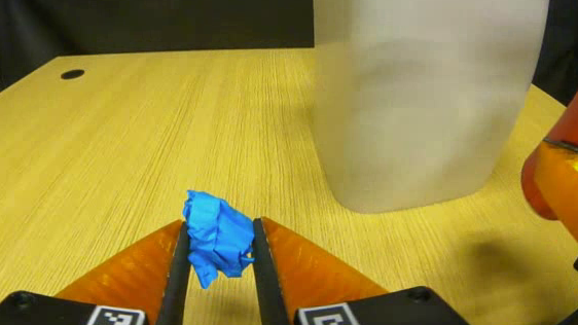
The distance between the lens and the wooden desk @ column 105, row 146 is 367 mm.
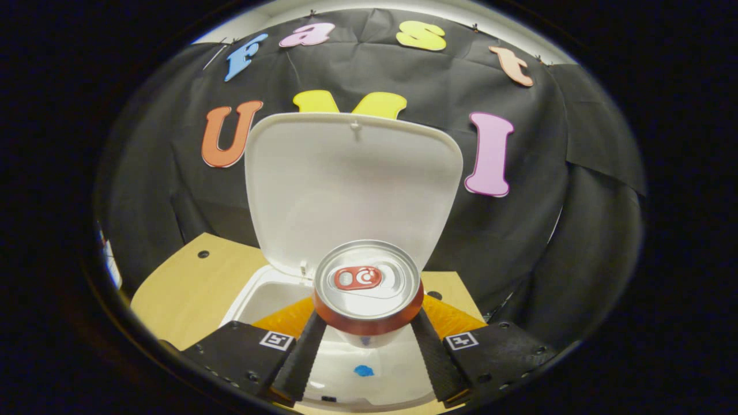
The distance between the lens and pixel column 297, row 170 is 145 mm.
